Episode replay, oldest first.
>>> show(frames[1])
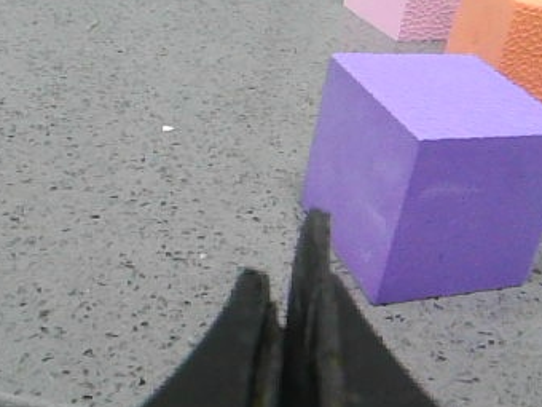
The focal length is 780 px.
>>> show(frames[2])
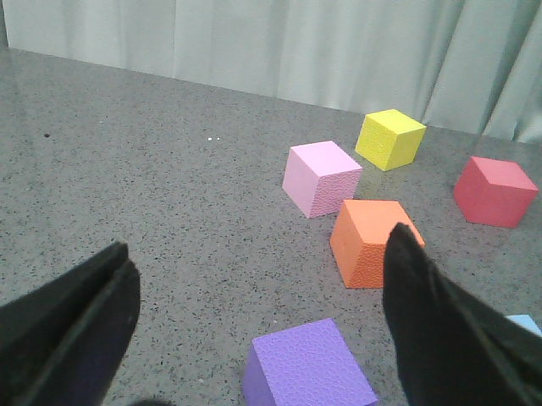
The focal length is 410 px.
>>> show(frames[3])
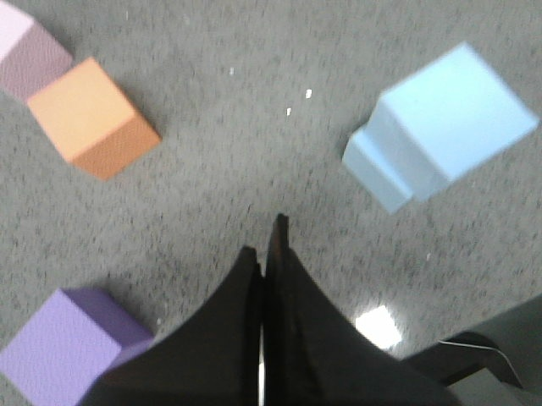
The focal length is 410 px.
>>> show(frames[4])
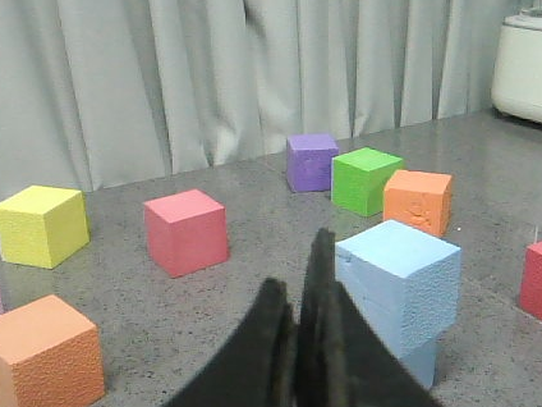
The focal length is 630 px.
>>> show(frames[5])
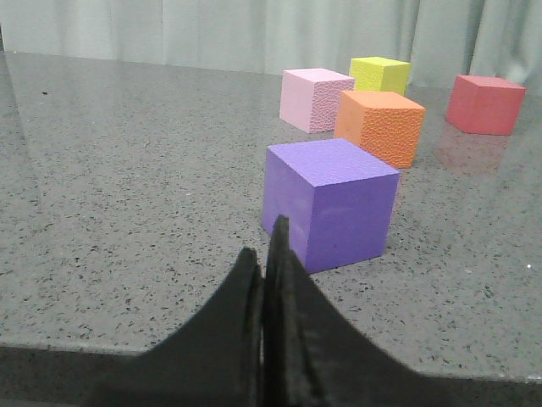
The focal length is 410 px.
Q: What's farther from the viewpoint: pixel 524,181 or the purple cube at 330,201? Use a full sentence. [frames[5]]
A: Depth comparison of pixel 524,181 and the purple cube at 330,201: the farther is pixel 524,181.
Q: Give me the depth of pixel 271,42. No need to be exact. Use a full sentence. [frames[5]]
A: The camera is separated from pixel 271,42 by 73 cm.
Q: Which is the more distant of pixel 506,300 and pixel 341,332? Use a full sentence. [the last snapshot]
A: Between pixel 341,332 and pixel 506,300, the one that lies farther from the camera is pixel 506,300.
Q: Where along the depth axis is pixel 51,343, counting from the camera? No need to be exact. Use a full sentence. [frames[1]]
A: The depth of pixel 51,343 is 21 cm.
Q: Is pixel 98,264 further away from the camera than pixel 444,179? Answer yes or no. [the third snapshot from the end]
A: yes
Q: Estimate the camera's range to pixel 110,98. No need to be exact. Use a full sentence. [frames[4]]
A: The depth of pixel 110,98 is 78 cm.
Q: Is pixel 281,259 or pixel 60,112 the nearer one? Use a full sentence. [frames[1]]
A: Depth-wise, of pixel 281,259 and pixel 60,112, the nearer is pixel 281,259.
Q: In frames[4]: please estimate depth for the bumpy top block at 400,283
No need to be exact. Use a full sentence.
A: The z-distance from the camera to the bumpy top block at 400,283 is 38 cm.
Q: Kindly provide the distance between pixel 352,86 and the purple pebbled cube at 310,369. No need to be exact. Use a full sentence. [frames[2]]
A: Pixel 352,86 and the purple pebbled cube at 310,369 sit about 54 cm from each other.
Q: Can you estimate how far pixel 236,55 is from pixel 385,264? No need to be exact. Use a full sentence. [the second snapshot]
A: The actual distance between pixel 385,264 and pixel 236,55 is close to 63 cm.
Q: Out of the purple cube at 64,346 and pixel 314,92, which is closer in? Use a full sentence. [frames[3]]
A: Of the purple cube at 64,346 and pixel 314,92, the one in front from the camera's view is the purple cube at 64,346.
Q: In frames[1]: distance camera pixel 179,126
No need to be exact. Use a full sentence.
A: From where the picture was taken, pixel 179,126 is about 32 cm away.
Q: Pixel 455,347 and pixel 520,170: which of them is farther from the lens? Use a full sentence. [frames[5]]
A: As for pixel 455,347 and pixel 520,170, the farther away is pixel 520,170.
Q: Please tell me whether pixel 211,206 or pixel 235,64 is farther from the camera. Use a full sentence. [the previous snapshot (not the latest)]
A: Given pixel 211,206 and pixel 235,64, the farther one from the lens is pixel 235,64.
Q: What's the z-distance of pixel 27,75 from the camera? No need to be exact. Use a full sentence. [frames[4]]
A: The camera sees pixel 27,75 at a depth of 73 cm.
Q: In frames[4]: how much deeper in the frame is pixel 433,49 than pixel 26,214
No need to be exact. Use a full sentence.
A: Seen from the camera, pixel 433,49 lies further off than pixel 26,214 by about 45 cm.
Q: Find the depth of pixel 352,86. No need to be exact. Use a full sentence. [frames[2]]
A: In camera coordinates, pixel 352,86 has a depth of 70 cm.
